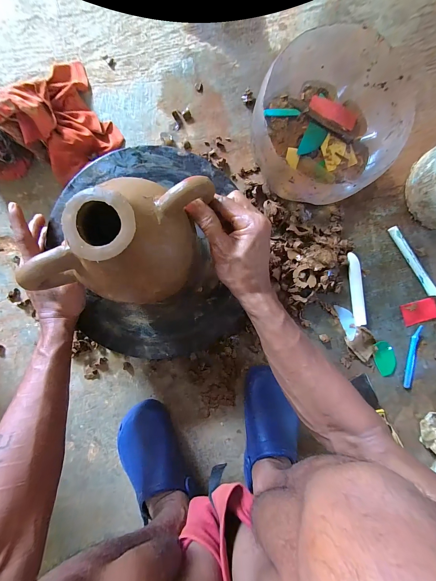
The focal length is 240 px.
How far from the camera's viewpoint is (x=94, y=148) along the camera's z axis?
440 millimetres

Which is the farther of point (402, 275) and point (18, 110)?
point (402, 275)

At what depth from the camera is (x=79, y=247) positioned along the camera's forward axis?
196mm

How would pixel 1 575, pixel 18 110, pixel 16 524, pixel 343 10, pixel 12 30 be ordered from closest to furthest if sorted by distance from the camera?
pixel 1 575, pixel 16 524, pixel 18 110, pixel 12 30, pixel 343 10

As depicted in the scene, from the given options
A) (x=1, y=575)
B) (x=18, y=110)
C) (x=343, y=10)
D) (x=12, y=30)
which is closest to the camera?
(x=1, y=575)

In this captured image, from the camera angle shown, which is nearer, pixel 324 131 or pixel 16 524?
pixel 16 524

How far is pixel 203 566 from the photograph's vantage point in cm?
24.9

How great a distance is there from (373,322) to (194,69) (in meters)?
0.620

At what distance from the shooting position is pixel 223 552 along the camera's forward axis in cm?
25.1

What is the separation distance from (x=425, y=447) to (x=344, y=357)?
25.4 cm

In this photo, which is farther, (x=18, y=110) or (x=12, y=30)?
(x=12, y=30)

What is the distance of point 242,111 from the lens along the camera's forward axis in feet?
1.532

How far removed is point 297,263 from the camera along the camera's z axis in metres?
0.461

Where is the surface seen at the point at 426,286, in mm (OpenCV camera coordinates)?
(430, -7, 491)

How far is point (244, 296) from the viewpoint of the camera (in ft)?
0.929

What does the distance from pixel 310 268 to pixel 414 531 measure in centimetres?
38.5

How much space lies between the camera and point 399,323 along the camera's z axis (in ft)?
1.645

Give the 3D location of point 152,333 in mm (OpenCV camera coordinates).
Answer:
(-108, 71, 392)

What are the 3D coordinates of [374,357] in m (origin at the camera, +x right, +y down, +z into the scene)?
(0.327, 0.139, 0.496)

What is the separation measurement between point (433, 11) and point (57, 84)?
746mm

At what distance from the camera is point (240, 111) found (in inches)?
18.40

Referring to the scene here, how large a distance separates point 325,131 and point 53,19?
54.5 centimetres

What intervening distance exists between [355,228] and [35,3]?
737mm
